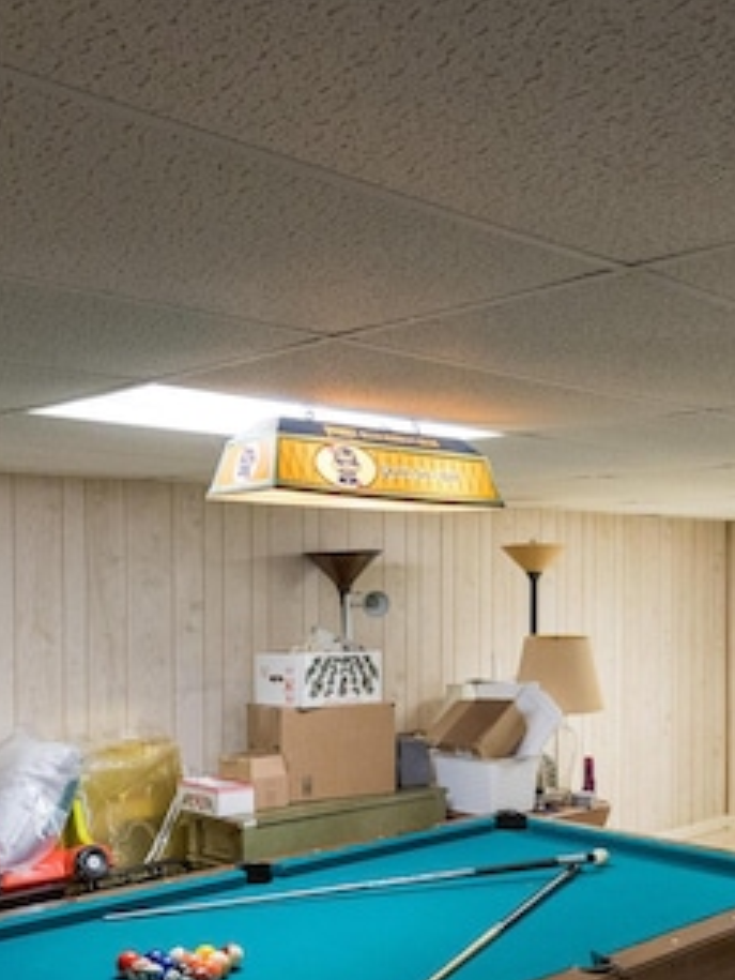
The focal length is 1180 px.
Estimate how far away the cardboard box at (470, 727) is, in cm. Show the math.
Opposite edges: (431, 728), (523, 735)
True size: about 38.9 cm
Size in pixels = sqrt((523 - 431)^2 + (735 - 728)^2) = 92 px
Depth = focal length * true size / size in pixels = 1180 * 38.9 / 92 = 498.9 cm
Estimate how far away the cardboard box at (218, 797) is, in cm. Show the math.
Opposite edges: (180, 790), (256, 805)
True size: about 26.7 cm
Size in pixels = sqrt((256 - 180)^2 + (805 - 790)^2) = 77 px
Depth = focal length * true size / size in pixels = 1180 * 26.7 / 77 = 409.2 cm
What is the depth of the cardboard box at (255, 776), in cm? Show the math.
Opposite edges: (219, 774), (288, 774)
True size: about 24.8 cm
Size in pixels = 288 - 219 = 69 px
Depth = focal length * true size / size in pixels = 1180 * 24.8 / 69 = 424.1 cm
